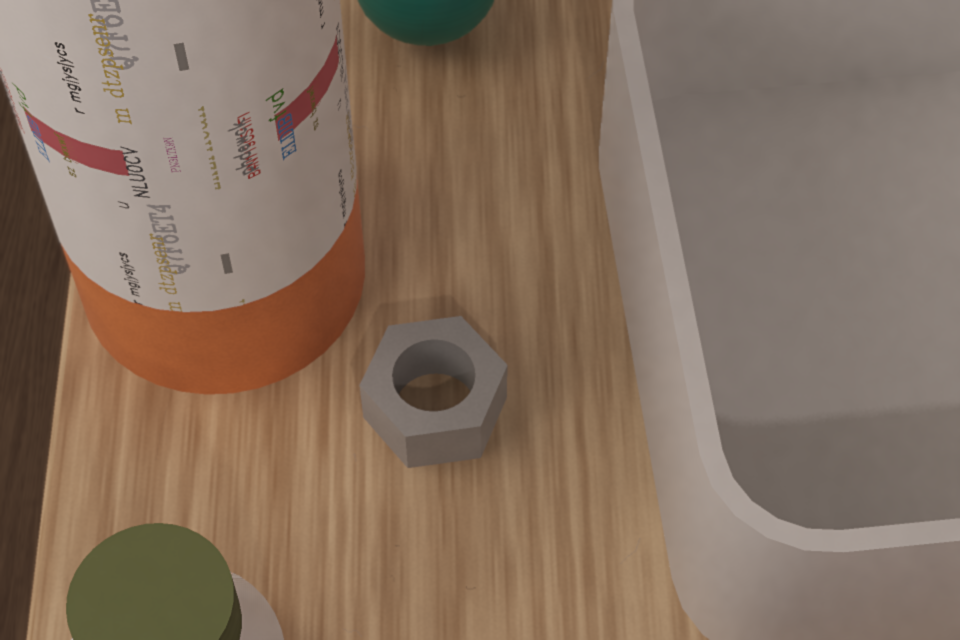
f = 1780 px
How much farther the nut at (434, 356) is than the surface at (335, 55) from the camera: 6.3 cm.
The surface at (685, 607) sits 42.5 cm from the camera.
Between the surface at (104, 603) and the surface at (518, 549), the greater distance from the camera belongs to the surface at (518, 549).
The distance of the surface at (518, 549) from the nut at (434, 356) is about 5.5 cm.
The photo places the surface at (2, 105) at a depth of 138.9 cm.
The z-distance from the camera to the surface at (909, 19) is 48.9 cm.
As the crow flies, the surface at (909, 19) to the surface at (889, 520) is 14.3 cm.
